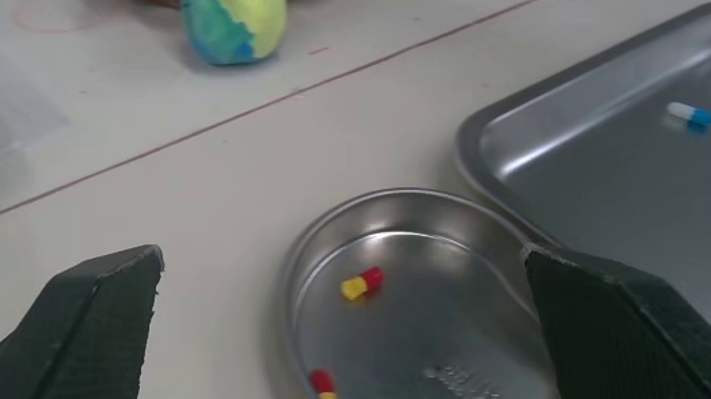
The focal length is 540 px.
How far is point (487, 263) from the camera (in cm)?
22.5
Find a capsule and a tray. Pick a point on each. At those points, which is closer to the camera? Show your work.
Capsule: at (364, 284), depth ≈ 21.6 cm
Tray: at (584, 155), depth ≈ 28.1 cm
Compare the depths: 21.6 < 28.1
Closer to the camera: capsule
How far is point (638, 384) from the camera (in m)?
0.068
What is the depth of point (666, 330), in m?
0.064
